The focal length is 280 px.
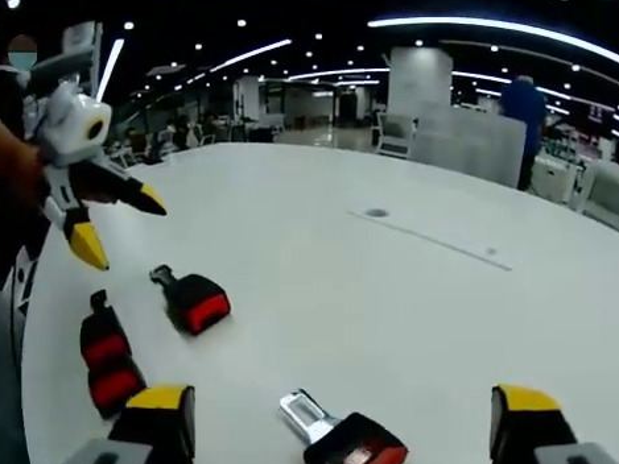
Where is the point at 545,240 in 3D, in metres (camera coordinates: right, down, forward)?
(0.464, -0.001, 0.406)

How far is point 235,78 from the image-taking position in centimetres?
568.7

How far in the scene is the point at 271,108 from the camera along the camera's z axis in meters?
5.943

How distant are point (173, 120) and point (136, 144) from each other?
158.8 cm

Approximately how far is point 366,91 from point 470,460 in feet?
21.395

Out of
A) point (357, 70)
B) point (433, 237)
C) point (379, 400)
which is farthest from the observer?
point (357, 70)

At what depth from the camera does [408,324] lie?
0.238 m

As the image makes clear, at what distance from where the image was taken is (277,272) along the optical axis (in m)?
0.328

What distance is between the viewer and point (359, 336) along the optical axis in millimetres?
229

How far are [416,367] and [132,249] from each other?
44.4cm

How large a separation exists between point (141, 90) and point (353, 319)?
7152 mm

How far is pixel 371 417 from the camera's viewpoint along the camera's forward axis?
156 millimetres

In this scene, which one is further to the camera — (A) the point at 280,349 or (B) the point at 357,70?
(B) the point at 357,70

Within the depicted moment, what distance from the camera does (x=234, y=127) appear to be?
5.103m

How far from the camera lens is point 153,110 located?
17.482 ft

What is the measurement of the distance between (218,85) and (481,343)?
693.7cm

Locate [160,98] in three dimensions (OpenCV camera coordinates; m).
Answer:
(-3.509, -3.238, 5.334)

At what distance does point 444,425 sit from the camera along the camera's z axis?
0.463ft

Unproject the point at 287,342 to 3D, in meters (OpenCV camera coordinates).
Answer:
(-0.020, 0.094, 0.226)

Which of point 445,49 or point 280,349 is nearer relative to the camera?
point 280,349

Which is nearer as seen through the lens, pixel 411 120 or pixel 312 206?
pixel 312 206

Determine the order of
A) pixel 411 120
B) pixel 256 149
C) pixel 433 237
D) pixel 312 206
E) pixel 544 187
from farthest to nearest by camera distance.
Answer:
pixel 411 120
pixel 544 187
pixel 256 149
pixel 312 206
pixel 433 237

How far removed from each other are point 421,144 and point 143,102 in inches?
261.85
